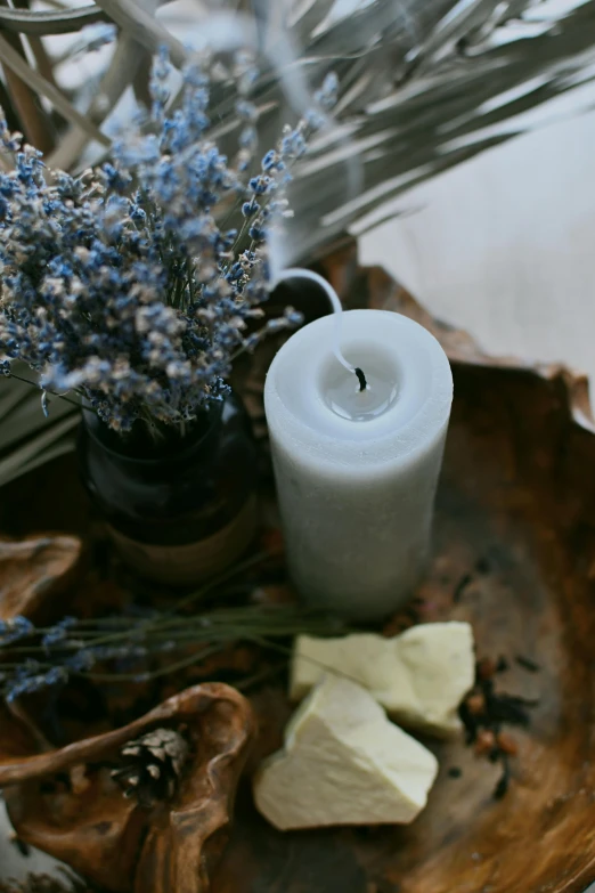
Q1. Work out how far the dark glass vase at [174, 492] is from the dried pine cone at [152, 765].
1) 8.5 inches 2) 4.3 inches 3) 33.3 inches 4) 16.8 inches
A1. 2

Q2. the cream colored chunk at [343, 764] how wide
1) 3.0 inches 2) 2.0 inches
A2. 1

Q3. Hey, how wide's the white pillar candle at [358, 456]?
1) 2.6 inches 2) 0.7 inches 3) 1.3 inches
A3. 1

Q4. To pick up the dried pine cone at [152, 765], how wide is it across?
1) 2.0 inches 2) 3.2 inches 3) 1.2 inches
A4. 3

Q5. Tell me the width of the dark glass vase at [174, 492] in the real world.
1) 3.0 inches 2) 5.1 inches
A5. 1

